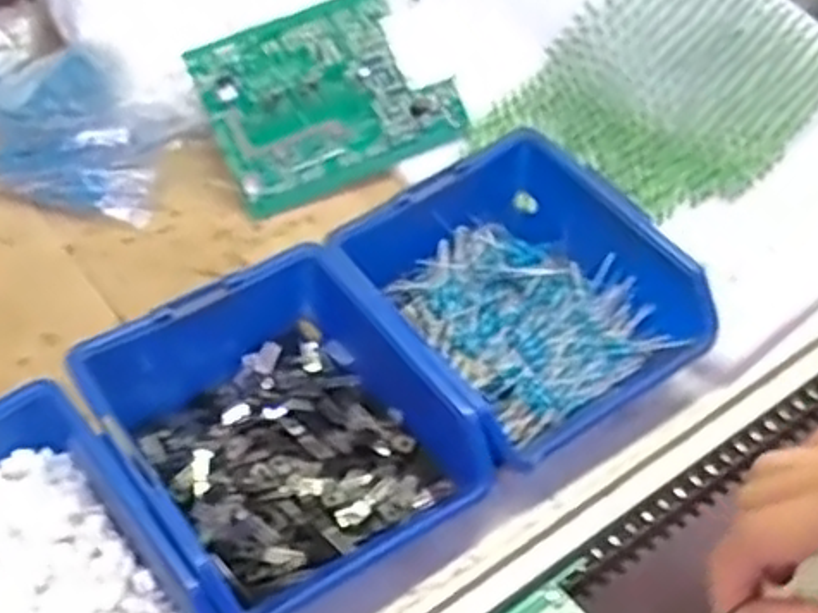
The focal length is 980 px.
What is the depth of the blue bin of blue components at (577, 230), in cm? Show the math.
Edges: (454, 163), (617, 410)
Real size ≈ 12.8 cm
Size in the image = √((617 - 454)² + (410 - 163)²) = 296 px
Depth = focal length × real size / size in the image = 980 × 12.8 / 296 = 42.4 cm
